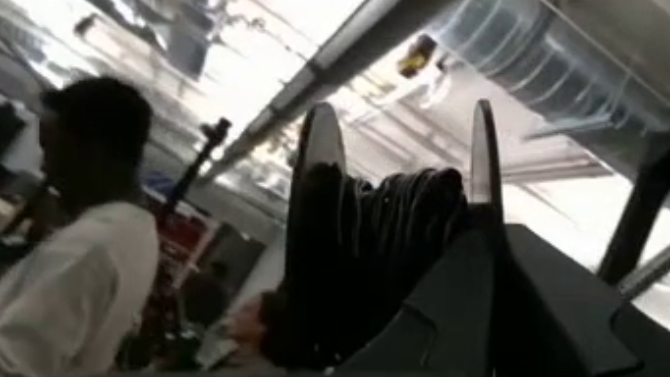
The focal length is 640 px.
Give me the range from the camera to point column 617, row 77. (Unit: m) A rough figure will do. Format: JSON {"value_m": 2.75}
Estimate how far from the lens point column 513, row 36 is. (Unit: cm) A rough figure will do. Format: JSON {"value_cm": 267}
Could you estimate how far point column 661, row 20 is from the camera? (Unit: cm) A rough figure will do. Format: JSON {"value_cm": 255}
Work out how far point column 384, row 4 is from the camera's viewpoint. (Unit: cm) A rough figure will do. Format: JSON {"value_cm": 214}
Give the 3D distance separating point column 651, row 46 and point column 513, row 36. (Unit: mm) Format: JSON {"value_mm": 689}
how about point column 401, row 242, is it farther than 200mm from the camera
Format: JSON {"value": false}
